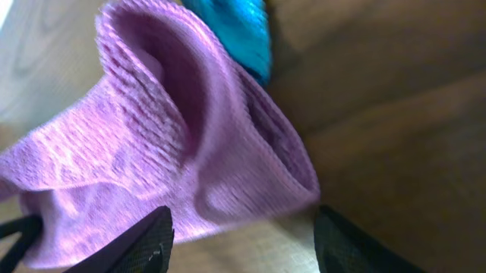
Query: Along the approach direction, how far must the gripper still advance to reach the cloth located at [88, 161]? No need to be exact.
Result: 3 in
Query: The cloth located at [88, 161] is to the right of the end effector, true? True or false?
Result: False
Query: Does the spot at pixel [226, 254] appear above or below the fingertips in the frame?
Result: Below
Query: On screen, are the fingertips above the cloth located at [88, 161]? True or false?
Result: False
